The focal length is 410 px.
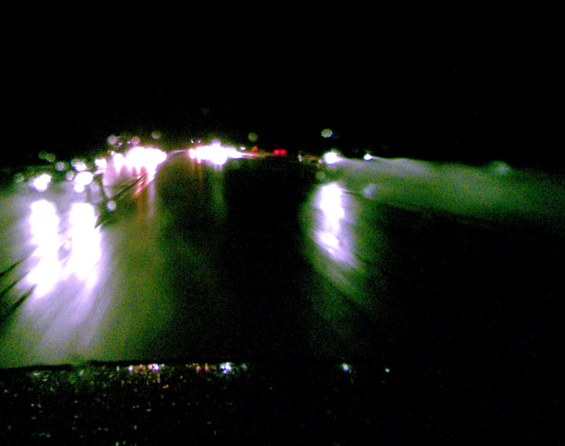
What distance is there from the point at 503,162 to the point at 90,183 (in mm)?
14732

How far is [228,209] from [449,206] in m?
5.41

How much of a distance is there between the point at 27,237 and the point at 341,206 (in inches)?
311

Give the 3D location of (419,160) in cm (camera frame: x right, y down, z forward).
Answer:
(619, -304, 2132)

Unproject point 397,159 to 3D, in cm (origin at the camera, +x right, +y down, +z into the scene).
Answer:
(576, -342, 2346)

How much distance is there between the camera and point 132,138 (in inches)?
2708

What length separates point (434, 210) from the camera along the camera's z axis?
36.4ft

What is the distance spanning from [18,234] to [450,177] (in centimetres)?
1671

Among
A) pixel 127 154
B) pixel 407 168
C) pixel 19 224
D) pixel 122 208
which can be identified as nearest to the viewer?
pixel 19 224

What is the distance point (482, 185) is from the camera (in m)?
17.2

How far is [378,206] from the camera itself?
11.6m

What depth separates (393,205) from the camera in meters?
11.9

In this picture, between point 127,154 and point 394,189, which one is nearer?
point 394,189

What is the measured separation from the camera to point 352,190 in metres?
15.2

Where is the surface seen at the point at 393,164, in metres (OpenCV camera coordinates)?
(5.56, -3.13, 23.32)

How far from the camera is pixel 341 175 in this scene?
21655 millimetres

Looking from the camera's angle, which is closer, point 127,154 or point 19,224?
point 19,224

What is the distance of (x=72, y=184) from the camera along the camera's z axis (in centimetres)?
1371

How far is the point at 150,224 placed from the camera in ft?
30.5

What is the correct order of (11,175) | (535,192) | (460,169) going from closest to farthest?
(535,192) → (460,169) → (11,175)

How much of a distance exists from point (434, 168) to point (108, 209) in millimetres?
14632

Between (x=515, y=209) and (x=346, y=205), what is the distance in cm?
365

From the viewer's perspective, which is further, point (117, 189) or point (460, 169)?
point (460, 169)
